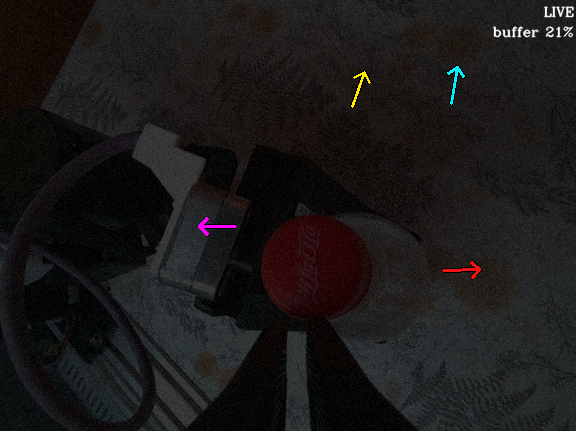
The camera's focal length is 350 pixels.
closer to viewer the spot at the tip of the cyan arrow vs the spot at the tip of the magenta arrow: spot at the tip of the magenta arrow
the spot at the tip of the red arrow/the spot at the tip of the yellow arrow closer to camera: spot at the tip of the red arrow
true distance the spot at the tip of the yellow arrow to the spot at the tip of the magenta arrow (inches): 11.2
